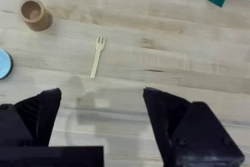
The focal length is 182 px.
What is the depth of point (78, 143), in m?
0.449
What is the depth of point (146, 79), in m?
0.478
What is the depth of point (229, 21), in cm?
51.6
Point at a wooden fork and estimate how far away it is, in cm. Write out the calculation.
Position in the image: (97, 56)
Endpoints: (95, 77), (101, 36)
Apparent size = √((101 - 95)² + (77 - 36)²) = 41 px
Physical size ≈ 10.8 cm
Depth = focal length · physical size / apparent size = 182 · 10.8 / 41 = 47.9 cm
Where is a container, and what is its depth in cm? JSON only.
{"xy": [34, 13], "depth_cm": 44.4}
